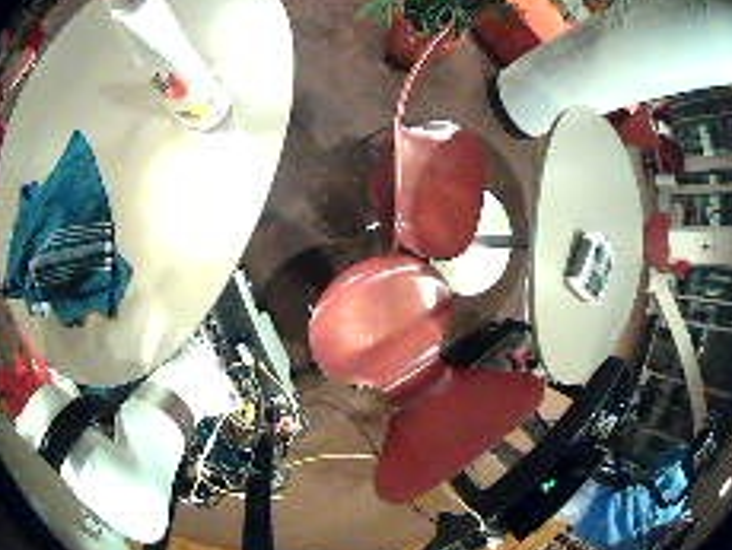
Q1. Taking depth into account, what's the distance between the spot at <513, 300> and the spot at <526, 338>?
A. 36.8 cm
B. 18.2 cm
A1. A.

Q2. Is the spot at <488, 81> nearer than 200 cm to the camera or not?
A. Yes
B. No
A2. A.

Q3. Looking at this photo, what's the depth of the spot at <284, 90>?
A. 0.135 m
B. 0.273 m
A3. B.

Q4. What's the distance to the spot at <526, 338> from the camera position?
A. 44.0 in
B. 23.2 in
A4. A.

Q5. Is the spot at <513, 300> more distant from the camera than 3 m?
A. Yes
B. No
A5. B.

